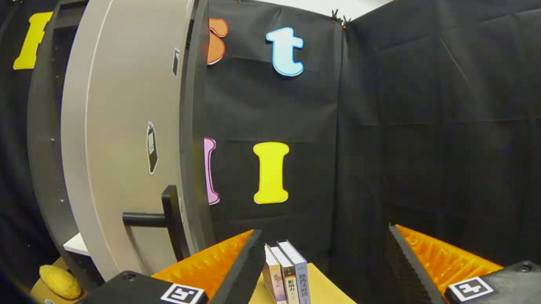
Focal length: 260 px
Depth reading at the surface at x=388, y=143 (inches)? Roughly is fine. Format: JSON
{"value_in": 36}
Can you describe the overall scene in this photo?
A robot gripper with two orange-padded fingers is facing a beige panel with a dark handle. Behind it hangs black sheeting decorated with colourful letters, and a few upright book-like items stand near the bottom. A yellow object sits in the lower left corner.
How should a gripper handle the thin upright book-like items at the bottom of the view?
Grip one gently by its two flat sides and lift it straight up so the ones beside it don't topple.
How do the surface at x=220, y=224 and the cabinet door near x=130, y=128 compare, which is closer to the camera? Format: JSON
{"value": "cabinet door near x=130, y=128"}
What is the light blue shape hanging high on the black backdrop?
A lowercase letter t
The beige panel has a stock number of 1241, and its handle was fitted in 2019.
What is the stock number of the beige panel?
The beige panel's stock number is 1241.
